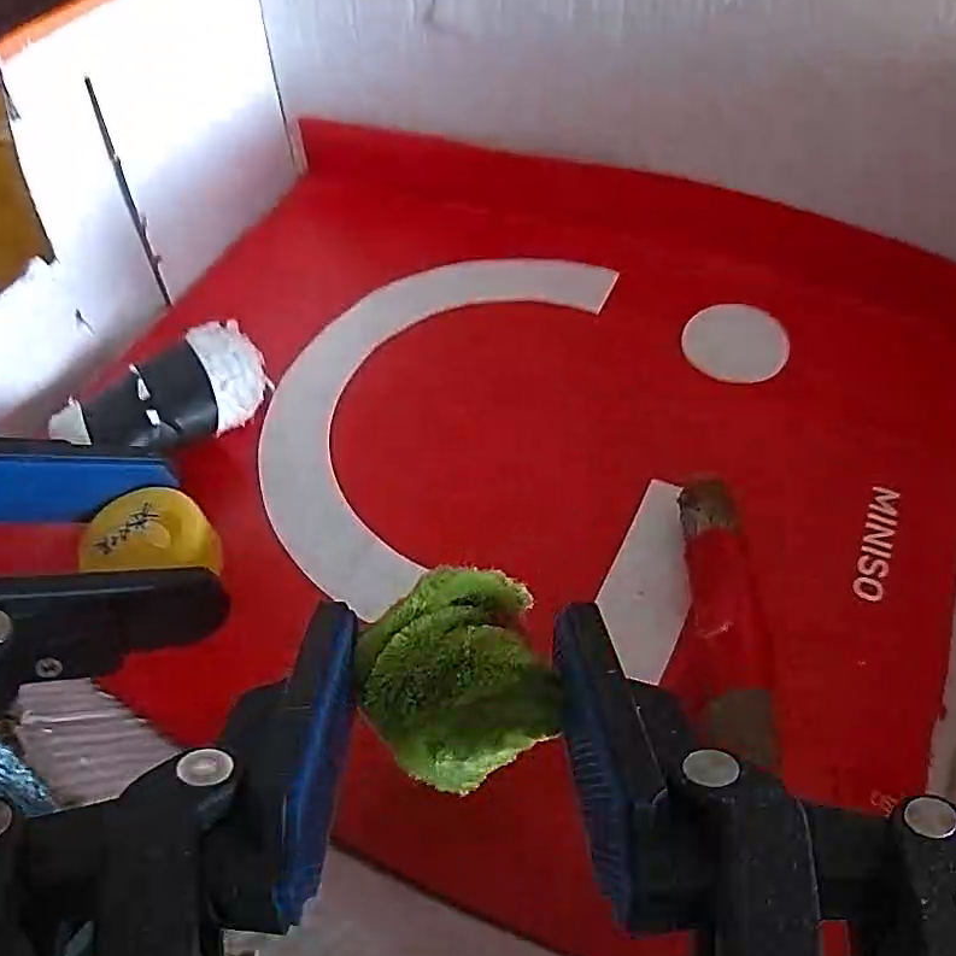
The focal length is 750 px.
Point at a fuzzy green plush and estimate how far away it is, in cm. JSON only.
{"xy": [452, 693], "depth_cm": 10.9}
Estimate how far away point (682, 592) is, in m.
0.161
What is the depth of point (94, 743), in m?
0.125
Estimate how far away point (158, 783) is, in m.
0.074
